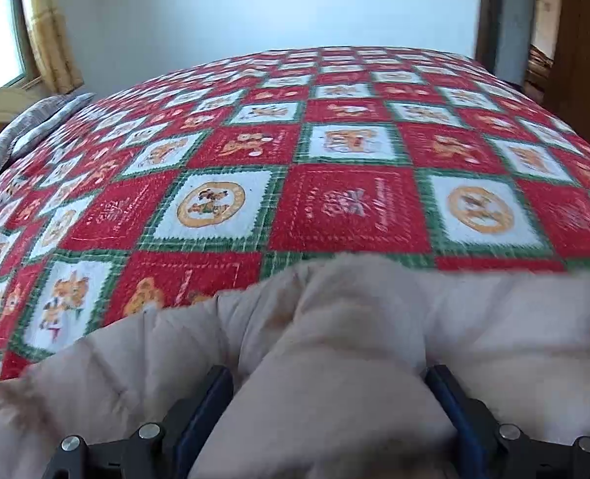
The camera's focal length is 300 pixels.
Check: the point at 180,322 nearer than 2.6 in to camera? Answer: Nope.
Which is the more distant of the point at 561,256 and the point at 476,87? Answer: The point at 476,87.
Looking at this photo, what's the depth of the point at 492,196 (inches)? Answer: 7.5 in.
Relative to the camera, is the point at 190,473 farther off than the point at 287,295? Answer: Nope.
